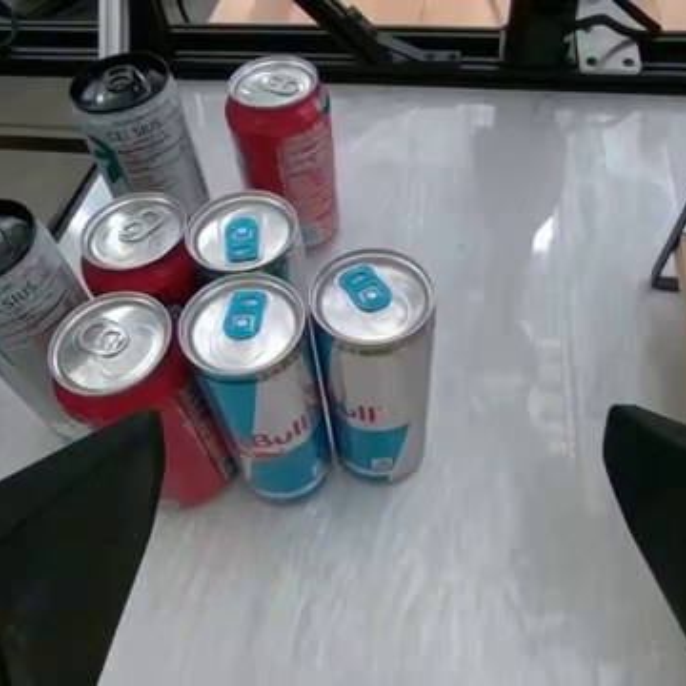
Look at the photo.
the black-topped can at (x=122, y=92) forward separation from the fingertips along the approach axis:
25.0 centimeters
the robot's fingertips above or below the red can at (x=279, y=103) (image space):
Below
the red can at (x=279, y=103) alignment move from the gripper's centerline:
Left 3.8 centimeters and up 6.0 centimeters
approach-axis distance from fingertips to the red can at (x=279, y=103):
28.4 centimeters
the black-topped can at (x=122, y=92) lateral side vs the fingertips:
Left
